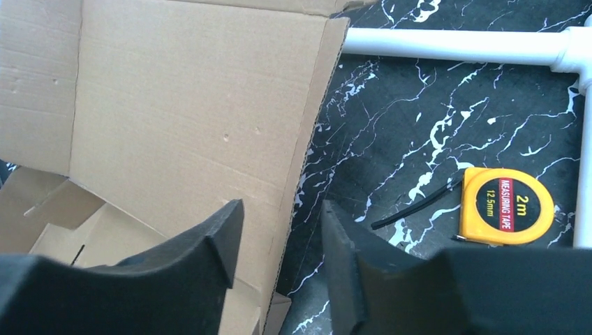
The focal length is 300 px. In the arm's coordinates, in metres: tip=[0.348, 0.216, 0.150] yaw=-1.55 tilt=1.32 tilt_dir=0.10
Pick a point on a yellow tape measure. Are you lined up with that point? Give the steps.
Yellow tape measure: pixel (508, 207)
Spot straight below the gripper: (333, 250)
Error right in the picture ≈ 0.133 m
Error up in the picture ≈ 0.017 m
Picture right, in the arm's axes = (cos(yaw), sin(yaw)) = (cos(-1.55), sin(-1.55)) = (0.021, -1.000)
Picture up, in the arm's axes = (-sin(yaw), cos(yaw)) = (1.000, 0.021)
Move = error right × picture right + error up × picture up = 0.133 × (0.021, -1.000) + 0.017 × (1.000, 0.021) = (0.020, -0.133) m
Goal = tip + move = (0.348, 0.216) + (0.020, -0.133) = (0.368, 0.083) m
Length of the move = √(0.020² + (-0.133)²) = 0.134 m
Lined up (within 0.02 m)? 0.134 ≥ 0.02, so no
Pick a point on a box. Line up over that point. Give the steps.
Box: pixel (163, 92)
Spot straight below the gripper: (333, 250)
Error right in the picture ≈ -0.103 m
Error up in the picture ≈ 0.107 m
Picture right, in the arm's axes = (cos(yaw), sin(yaw)) = (cos(-1.55), sin(-1.55)) = (0.021, -1.000)
Picture up, in the arm's axes = (-sin(yaw), cos(yaw)) = (1.000, 0.021)
Move = error right × picture right + error up × picture up = -0.103 × (0.021, -1.000) + 0.107 × (1.000, 0.021) = (0.105, 0.105) m
Goal = tip + move = (0.348, 0.216) + (0.105, 0.105) = (0.453, 0.321) m
Length of the move = √(0.105² + 0.105²) = 0.148 m
Lined up before the move (within 0.02 m)? 0.148 ≥ 0.02, so no
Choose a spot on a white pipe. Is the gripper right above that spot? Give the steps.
White pipe: pixel (560, 50)
Spot straight below the gripper: (333, 250)
Error right in the picture ≈ 0.199 m
Error up in the picture ≈ 0.136 m
Picture right, in the arm's axes = (cos(yaw), sin(yaw)) = (cos(-1.55), sin(-1.55)) = (0.021, -1.000)
Picture up, in the arm's axes = (-sin(yaw), cos(yaw)) = (1.000, 0.021)
Move = error right × picture right + error up × picture up = 0.199 × (0.021, -1.000) + 0.136 × (1.000, 0.021) = (0.140, -0.196) m
Goal = tip + move = (0.348, 0.216) + (0.140, -0.196) = (0.488, 0.020) m
Length of the move = √(0.140² + (-0.196)²) = 0.241 m
Lined up (within 0.02 m)? 0.241 ≥ 0.02, so no
